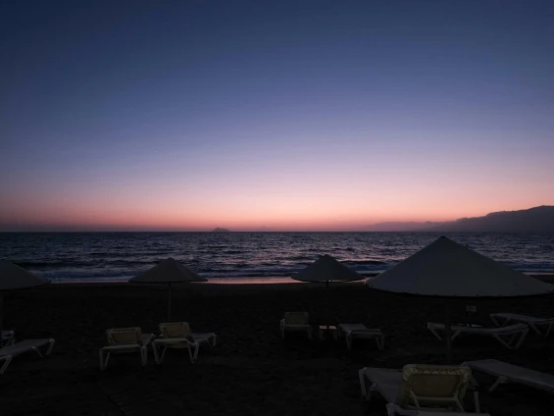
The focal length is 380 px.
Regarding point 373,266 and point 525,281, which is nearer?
point 525,281

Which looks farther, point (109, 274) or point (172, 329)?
point (109, 274)

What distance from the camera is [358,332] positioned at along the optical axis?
7.87 metres

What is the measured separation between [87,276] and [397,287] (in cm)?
2667

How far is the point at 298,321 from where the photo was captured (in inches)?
344

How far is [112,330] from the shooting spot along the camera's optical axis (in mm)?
6624

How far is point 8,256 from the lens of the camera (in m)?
41.5

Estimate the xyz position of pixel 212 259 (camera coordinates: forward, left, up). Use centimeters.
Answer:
(4221, 725, -581)

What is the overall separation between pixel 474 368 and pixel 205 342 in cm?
524

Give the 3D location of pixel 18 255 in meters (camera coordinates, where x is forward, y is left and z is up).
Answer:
(44.01, 30.88, -5.71)

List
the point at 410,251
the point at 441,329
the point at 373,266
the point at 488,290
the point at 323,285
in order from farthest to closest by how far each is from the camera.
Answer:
the point at 410,251 → the point at 373,266 → the point at 323,285 → the point at 441,329 → the point at 488,290

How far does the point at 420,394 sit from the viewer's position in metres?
3.96

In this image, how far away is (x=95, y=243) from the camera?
68.3 metres

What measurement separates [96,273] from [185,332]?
23.7 m

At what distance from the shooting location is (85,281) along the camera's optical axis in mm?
22869

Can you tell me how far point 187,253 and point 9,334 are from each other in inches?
1646

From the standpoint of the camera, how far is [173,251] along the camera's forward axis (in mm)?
51358

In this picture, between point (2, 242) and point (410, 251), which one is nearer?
point (410, 251)

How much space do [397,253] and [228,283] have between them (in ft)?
121

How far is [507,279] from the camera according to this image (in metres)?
4.18

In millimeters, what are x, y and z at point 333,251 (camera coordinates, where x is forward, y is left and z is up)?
(55023, -8100, -6344)

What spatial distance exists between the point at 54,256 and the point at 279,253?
27456 millimetres

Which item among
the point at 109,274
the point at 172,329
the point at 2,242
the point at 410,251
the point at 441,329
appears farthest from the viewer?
the point at 2,242
